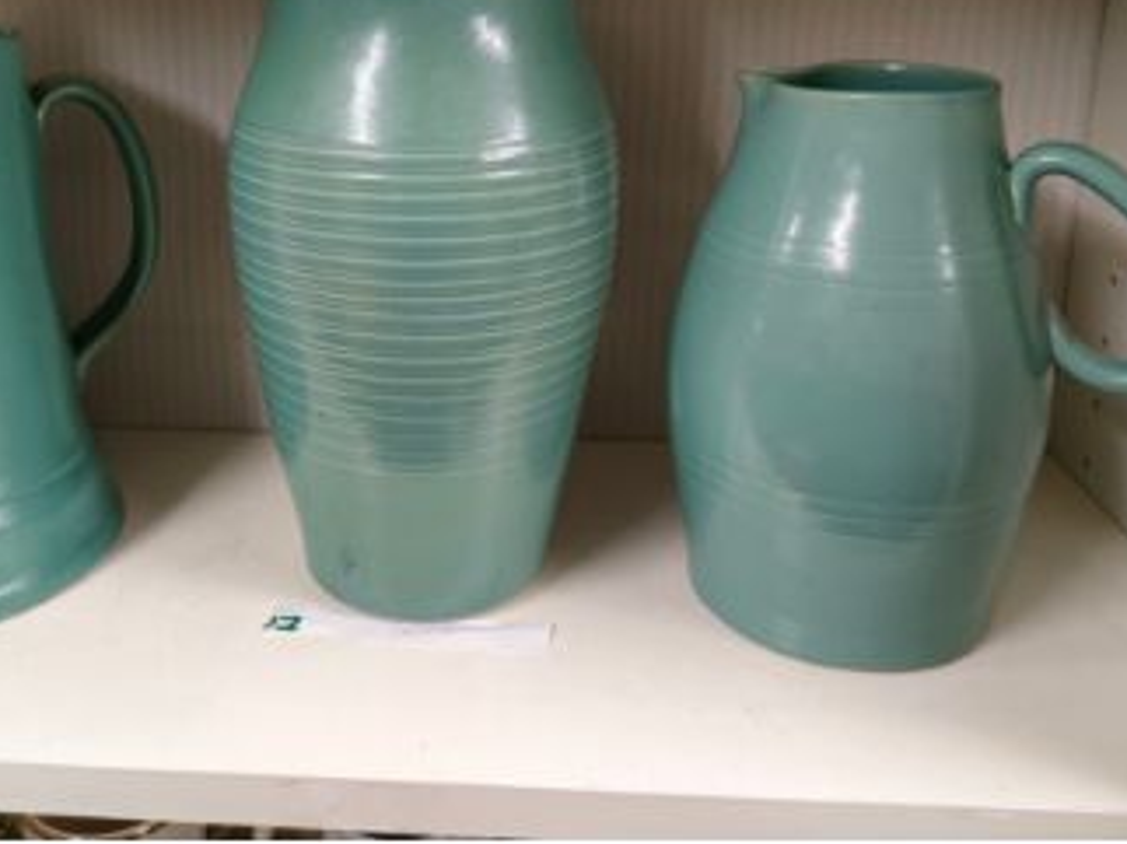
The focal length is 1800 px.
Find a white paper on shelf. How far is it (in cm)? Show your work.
Pixel: (404, 632)
Edges: (264, 621), (551, 642)
Size in the image = sqrt((551 - 264)^2 + (642 - 621)^2) = 288 px
Physical size: about 11.5 cm
Depth = focal length * physical size / size in the image = 1800 * 11.5 / 288 = 71.9 cm
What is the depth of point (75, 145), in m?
0.87
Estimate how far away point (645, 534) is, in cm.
78.8
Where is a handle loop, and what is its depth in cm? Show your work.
Pixel: (138, 208)
Edges: (82, 376), (96, 85)
Size in the image = sqrt((96 - 82)^2 + (376 - 85)^2) = 291 px
Physical size: about 12.7 cm
Depth = focal length * physical size / size in the image = 1800 * 12.7 / 291 = 78.6 cm
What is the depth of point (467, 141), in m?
0.66
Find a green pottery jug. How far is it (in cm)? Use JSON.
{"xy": [421, 225], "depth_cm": 65.7}
